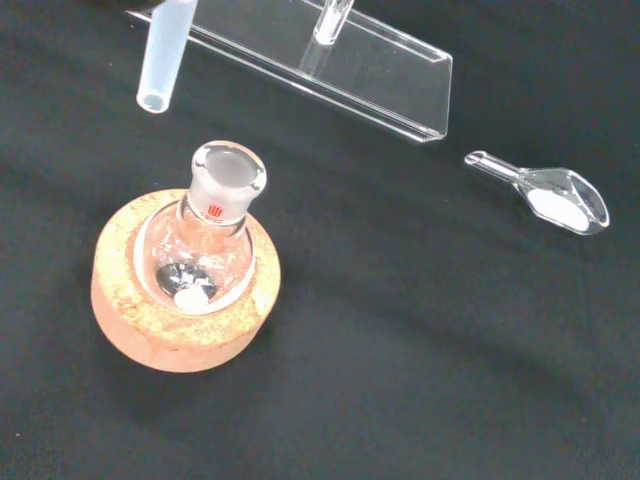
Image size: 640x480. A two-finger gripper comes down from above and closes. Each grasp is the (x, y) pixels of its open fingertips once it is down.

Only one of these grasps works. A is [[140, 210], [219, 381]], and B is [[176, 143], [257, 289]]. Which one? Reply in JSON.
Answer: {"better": "B", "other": "slips"}

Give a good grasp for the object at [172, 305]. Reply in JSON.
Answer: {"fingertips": [[183, 171], [269, 221]]}

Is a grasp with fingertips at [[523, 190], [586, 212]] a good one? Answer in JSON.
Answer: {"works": false, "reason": "too_narrow"}

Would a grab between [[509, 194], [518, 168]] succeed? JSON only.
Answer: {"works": true}

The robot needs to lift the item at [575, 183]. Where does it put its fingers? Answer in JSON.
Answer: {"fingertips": [[529, 163], [535, 221]]}

